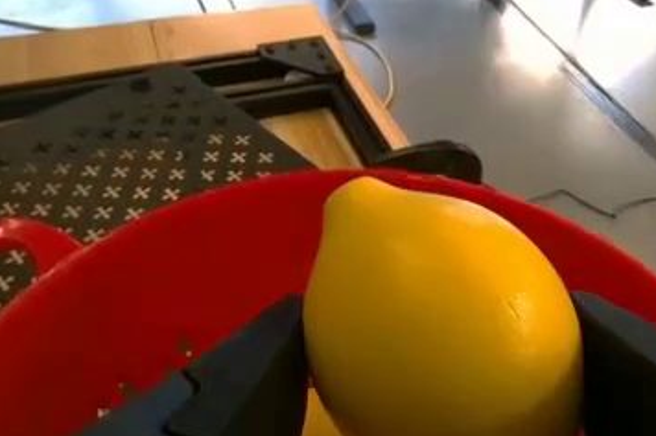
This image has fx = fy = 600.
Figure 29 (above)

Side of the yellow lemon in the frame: right.
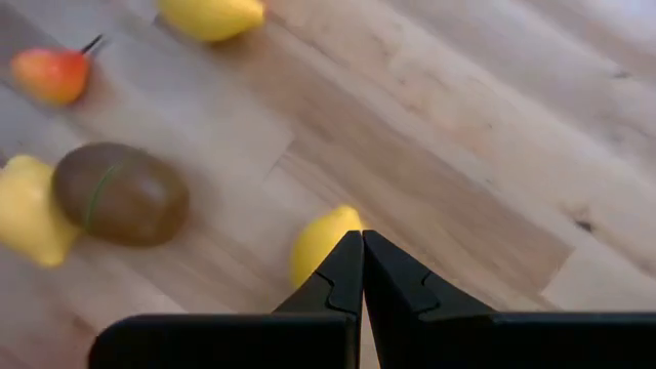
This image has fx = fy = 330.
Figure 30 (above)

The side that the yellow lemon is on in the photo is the left.
